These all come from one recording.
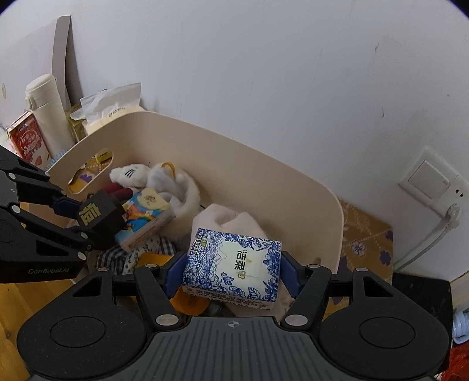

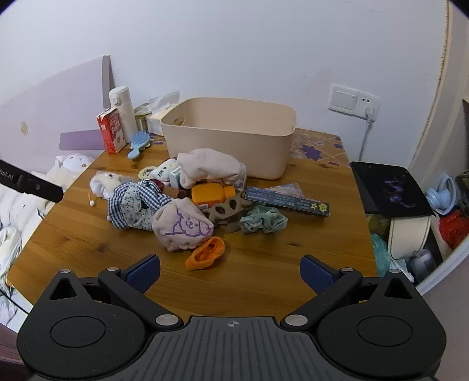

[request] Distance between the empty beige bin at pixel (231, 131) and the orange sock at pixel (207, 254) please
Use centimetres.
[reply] The empty beige bin at pixel (231, 131) and the orange sock at pixel (207, 254) are 23.6 cm apart.
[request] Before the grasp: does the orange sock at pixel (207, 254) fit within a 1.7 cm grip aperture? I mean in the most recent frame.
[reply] No
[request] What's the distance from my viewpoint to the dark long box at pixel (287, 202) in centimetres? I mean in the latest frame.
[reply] The dark long box at pixel (287, 202) is at a depth of 39.6 cm.
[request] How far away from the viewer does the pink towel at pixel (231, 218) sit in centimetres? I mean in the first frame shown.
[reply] The depth at the pink towel at pixel (231, 218) is 20.4 cm.
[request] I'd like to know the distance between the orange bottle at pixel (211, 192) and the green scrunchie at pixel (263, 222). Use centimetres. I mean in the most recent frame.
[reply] Measured point to point, the orange bottle at pixel (211, 192) and the green scrunchie at pixel (263, 222) are 12.9 cm apart.
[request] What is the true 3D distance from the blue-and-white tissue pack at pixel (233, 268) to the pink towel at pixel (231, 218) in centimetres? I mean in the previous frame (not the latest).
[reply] A string stretched from the blue-and-white tissue pack at pixel (233, 268) to the pink towel at pixel (231, 218) would measure 8.2 cm.
